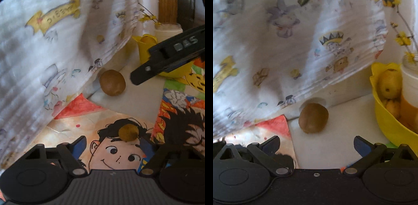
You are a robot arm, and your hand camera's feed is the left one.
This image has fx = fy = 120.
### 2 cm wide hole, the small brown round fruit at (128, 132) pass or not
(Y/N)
N

